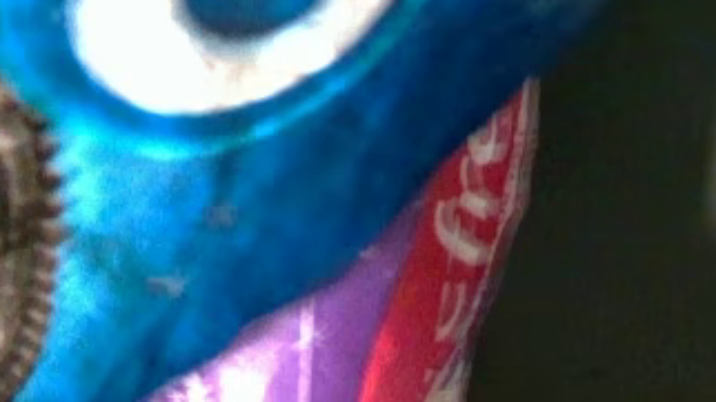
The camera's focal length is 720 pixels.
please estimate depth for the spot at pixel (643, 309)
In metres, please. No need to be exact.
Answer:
Approximately 0.10 metres.
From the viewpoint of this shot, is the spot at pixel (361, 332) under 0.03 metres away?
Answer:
No.
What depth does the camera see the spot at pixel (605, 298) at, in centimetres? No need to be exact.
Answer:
Approximately 10 centimetres.
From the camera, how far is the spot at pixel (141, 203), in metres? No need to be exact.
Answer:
Approximately 0.05 metres.
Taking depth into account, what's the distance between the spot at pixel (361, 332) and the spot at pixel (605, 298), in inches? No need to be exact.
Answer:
Approximately 2 inches.
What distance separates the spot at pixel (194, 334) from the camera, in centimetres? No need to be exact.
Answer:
Approximately 6 centimetres.
